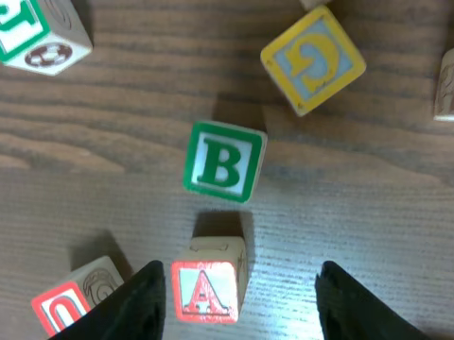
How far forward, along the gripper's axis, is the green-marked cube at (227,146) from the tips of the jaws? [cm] around 4.7 centimeters
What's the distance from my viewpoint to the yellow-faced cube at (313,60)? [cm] around 11.7 centimeters
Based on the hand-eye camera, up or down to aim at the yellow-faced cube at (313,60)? up
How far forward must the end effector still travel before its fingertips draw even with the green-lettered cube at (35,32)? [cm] around 7.6 centimeters
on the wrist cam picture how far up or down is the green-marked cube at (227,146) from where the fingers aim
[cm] 2.5 centimeters up
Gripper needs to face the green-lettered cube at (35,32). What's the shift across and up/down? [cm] 8.9 centimeters left, 6.8 centimeters up
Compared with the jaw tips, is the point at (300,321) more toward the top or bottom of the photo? bottom
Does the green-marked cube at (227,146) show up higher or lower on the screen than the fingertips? higher
